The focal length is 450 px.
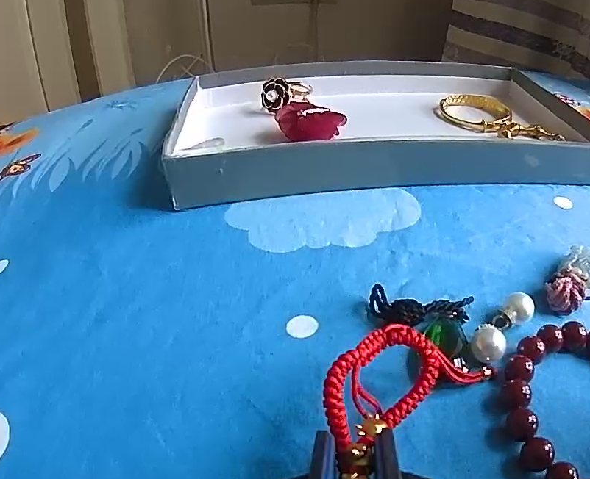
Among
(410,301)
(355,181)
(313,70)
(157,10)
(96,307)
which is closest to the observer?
(410,301)

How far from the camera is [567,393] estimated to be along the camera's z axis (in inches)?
5.53

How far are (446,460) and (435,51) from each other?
3.286 ft

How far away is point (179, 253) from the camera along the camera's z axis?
0.722 ft

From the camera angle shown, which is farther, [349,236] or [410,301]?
[349,236]

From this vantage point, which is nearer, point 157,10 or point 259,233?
point 259,233

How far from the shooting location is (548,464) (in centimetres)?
11.5

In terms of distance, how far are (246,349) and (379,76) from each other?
0.963ft

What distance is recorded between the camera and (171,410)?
0.15m

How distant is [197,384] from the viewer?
0.16 metres

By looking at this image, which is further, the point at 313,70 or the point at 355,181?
the point at 313,70

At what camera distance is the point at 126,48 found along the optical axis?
843 millimetres

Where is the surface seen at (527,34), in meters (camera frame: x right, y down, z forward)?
(0.349, -0.350, 0.607)

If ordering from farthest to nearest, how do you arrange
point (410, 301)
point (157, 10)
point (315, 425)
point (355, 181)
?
point (157, 10) > point (355, 181) > point (410, 301) > point (315, 425)

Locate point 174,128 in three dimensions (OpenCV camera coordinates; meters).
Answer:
(-0.075, -0.070, 0.270)

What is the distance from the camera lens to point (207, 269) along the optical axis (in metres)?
0.21

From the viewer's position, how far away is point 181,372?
6.43 inches

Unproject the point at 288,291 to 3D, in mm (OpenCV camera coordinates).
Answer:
(-3, 22, 193)

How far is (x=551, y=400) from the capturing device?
0.455 feet

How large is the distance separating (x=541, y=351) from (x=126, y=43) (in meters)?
0.94

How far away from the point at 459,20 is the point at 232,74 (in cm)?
50.9

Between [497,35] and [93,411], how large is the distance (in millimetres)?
731

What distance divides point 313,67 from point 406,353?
0.29m
